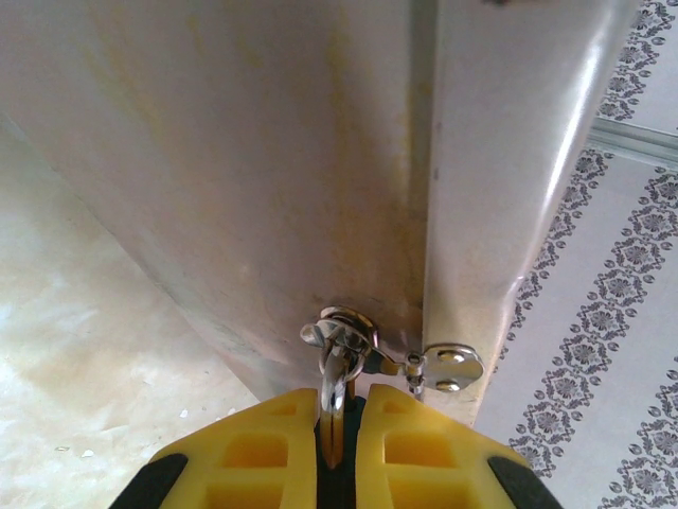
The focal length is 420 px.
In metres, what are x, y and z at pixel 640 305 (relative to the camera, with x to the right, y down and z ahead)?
(0.471, 0.073, 0.630)

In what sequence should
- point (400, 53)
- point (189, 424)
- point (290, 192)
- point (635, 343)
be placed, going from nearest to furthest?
point (400, 53)
point (290, 192)
point (189, 424)
point (635, 343)

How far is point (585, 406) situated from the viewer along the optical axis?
2.020ft

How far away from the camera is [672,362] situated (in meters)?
0.593

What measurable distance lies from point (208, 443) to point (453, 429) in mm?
41

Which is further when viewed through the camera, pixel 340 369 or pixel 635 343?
pixel 635 343

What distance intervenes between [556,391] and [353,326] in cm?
68.0

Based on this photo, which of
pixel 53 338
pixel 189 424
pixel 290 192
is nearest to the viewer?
pixel 290 192

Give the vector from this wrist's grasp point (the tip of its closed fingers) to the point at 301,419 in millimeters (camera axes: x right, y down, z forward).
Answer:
(-6, -5, -18)

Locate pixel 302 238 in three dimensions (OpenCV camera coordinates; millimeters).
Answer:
(-5, -3, 73)

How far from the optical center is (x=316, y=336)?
0.086 m

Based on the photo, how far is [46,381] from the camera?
165 mm

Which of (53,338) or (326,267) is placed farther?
(53,338)

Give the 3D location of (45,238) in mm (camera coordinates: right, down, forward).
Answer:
(-99, -7, 142)

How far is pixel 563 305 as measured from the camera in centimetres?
67.0

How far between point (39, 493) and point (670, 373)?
73.9 centimetres

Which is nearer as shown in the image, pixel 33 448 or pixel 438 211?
pixel 438 211

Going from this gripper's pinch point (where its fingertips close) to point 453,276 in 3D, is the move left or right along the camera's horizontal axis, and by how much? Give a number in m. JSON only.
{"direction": "right", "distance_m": 0.018}

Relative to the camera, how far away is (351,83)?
4.8cm

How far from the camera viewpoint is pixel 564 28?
0.122ft

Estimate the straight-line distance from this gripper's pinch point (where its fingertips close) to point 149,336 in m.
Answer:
0.137

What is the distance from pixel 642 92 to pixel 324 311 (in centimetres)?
75.6

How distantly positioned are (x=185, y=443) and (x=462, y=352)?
0.051 m

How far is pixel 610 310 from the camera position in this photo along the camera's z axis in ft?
2.109

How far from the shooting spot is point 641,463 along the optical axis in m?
0.571

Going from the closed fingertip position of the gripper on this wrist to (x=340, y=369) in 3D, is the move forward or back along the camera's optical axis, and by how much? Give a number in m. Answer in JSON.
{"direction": "back", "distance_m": 0.017}

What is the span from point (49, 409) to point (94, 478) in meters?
0.062
